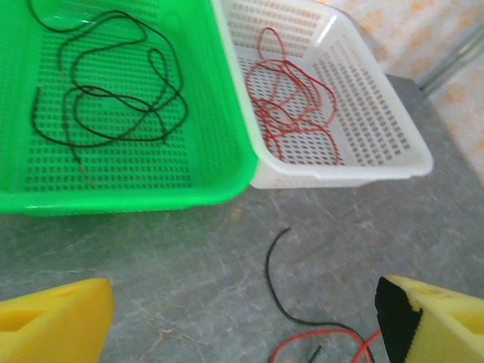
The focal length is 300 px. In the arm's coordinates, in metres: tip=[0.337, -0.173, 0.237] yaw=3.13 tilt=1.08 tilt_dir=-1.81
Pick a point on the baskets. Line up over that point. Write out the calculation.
Baskets: at (151, 198)
Where the gripper would land: (148, 347)
Gap right in the picture ≈ -0.026 m
Gap up in the picture ≈ 0.095 m
Picture right, in the arm's axes = (cos(yaw), sin(yaw)) = (cos(3.13), sin(3.13)) = (-1.000, 0.012)
Picture up, in the arm's axes = (-sin(yaw), cos(yaw)) = (-0.012, -1.000)
Move = gap right · picture right + gap up · picture up = -0.026 · (-1.000, 0.012) + 0.095 · (-0.012, -1.000) = (0.025, -0.095) m
New position = tip + move = (0.337, -0.173) + (0.025, -0.095) = (0.362, -0.268) m
Distance to move = √(0.025² + (-0.095)²) = 0.098 m
Lined up to begin with (within 0.02 m)? 0.098 ≥ 0.02, so no
